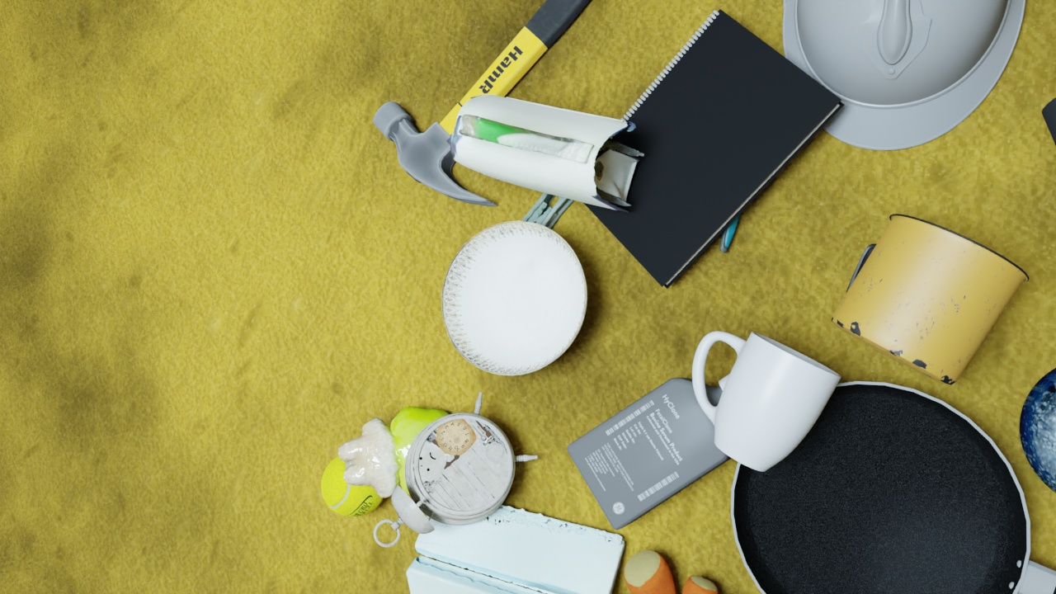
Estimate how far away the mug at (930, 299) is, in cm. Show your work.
Edge pixels: (862, 253), (995, 324)
Real span ~ 11.3 cm
Span in pixels = sqrt((995 - 862)**2 + (324 - 253)**2) = 151 px
Focal length ~ 760 px
Depth = focal length * real span / span in pixels = 760 * 11.3 / 151 = 56.9 cm
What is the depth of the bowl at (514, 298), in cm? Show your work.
Edge pixels: (514, 221), (514, 376)
Real span ~ 14.7 cm
Span in pixels = 376 - 221 = 155 px
Depth = focal length * real span / span in pixels = 760 * 14.7 / 155 = 72.1 cm
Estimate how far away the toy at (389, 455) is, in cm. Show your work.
Edge pixels: (430, 409), (382, 498)
Real span ~ 9.9 cm
Span in pixels = sqrt((430 - 382)**2 + (498 - 409)**2) = 101 px
Depth = focal length * real span / span in pixels = 760 * 9.9 / 101 = 74.5 cm
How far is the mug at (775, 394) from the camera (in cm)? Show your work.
Edge pixels: (694, 355), (815, 422)
Real span ~ 10.8 cm
Span in pixels = sqrt((815 - 694)**2 + (422 - 355)**2) = 138 px
Depth = focal length * real span / span in pixels = 760 * 10.8 / 138 = 59.5 cm
